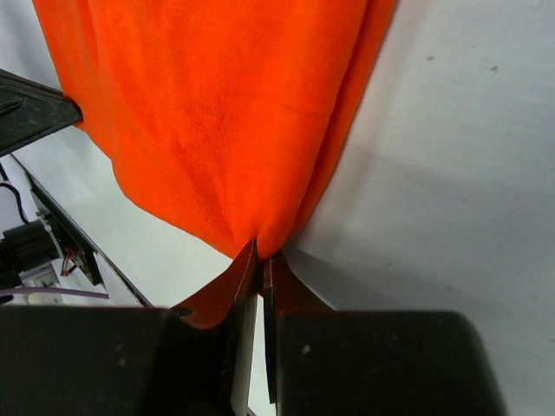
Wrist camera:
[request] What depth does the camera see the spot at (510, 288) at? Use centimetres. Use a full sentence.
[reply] The z-distance from the camera to the spot at (510, 288) is 8.5 cm.
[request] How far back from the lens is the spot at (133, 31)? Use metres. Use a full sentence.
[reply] From the viewpoint of this photo, the spot at (133, 31) is 0.148 m away.
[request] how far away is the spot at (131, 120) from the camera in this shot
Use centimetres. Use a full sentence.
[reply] The spot at (131, 120) sits 17.8 cm from the camera.
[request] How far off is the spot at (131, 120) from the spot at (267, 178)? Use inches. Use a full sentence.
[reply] The estimated distance from the spot at (131, 120) to the spot at (267, 178) is 3.9 in.
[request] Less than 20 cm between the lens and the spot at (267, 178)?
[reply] yes
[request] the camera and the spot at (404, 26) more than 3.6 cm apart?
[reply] yes
